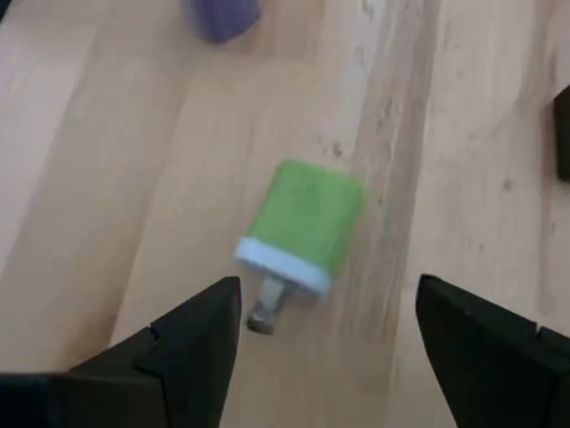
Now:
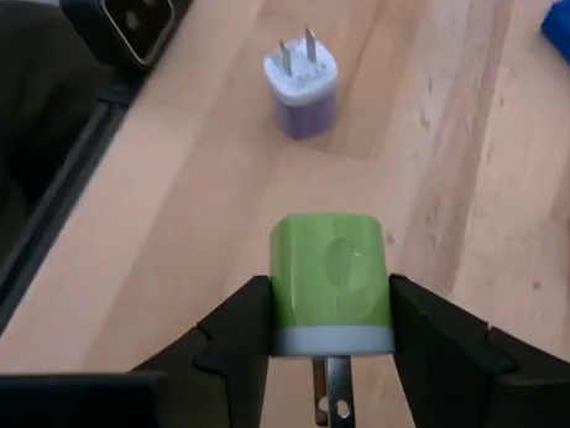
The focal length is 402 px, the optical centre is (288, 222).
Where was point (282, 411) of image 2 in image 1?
hidden
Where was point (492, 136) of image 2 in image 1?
[447, 18]
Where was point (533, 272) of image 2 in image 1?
[503, 171]
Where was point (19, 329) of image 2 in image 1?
out of view
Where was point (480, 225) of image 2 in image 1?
[440, 124]
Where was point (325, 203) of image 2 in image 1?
[256, 117]
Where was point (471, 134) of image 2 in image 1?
[422, 18]
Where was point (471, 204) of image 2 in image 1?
[428, 100]
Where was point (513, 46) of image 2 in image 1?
out of view
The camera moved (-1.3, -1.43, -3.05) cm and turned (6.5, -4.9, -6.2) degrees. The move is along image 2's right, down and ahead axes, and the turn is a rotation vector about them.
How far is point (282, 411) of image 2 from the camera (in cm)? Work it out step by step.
In image 1: hidden, so can't triangulate
Depth ≈ 15.7 cm
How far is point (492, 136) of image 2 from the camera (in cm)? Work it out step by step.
In image 1: (447, 18)
Lens distortion: small
Corrected for the turn = (447, 18) rotated by (-6.5, 4.9, 6.2) degrees = (498, 85)
Parallax in y = 85 - 136 = -51 px
Pixels from centre = 85 - 222 = -137 px
Depth = (focal length × move down - pixels from centre × move ahead) / parallax = (402 × (-1.43) - (-137) × (-3.05)) / (-51) = (-574.86 - 417.85) / (-51) = -992.71 / (-51) = 19.5 cm
